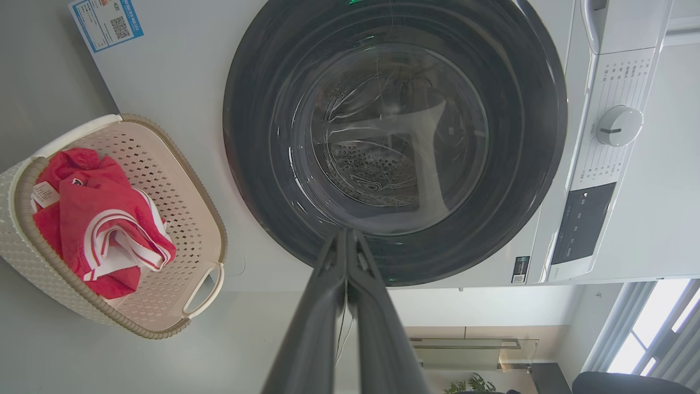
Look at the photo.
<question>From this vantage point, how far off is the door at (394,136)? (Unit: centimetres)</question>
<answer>Estimated at 42 centimetres.</answer>
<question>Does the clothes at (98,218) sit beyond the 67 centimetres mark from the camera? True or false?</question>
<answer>false</answer>
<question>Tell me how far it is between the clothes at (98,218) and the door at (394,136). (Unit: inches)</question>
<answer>Just about 16 inches.</answer>
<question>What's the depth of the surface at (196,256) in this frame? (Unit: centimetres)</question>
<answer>It's 46 centimetres away.</answer>
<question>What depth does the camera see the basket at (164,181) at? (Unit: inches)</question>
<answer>It's roughly 16 inches from the lens.</answer>
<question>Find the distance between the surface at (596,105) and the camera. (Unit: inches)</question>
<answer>It's roughly 13 inches from the lens.</answer>
